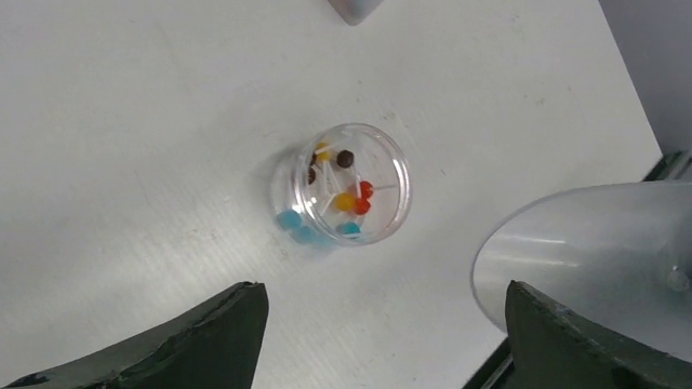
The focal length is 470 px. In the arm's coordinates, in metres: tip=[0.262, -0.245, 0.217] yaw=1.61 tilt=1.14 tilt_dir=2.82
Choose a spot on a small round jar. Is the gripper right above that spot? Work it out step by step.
Small round jar: pixel (342, 180)
Going straight down, the gripper lands at: (204, 296)
Offset right in the image ≈ 0.093 m
Offset up in the image ≈ 0.088 m
Image right, in the arm's axes = (cos(yaw), sin(yaw)) = (cos(1.61), sin(1.61)) = (-0.039, 0.999)
Image up, in the arm's axes = (-sin(yaw), cos(yaw)) = (-0.999, -0.039)
Move = offset right × image right + offset up × image up = 0.093 × (-0.039, 0.999) + 0.088 × (-0.999, -0.039) = (-0.092, 0.089) m
Goal = tip + move = (0.262, -0.245) + (-0.092, 0.089) = (0.170, -0.156) m
Length of the move = √((-0.092)² + 0.089²) = 0.128 m
Lined up (within 0.02 m)? 0.128 ≥ 0.02, so no
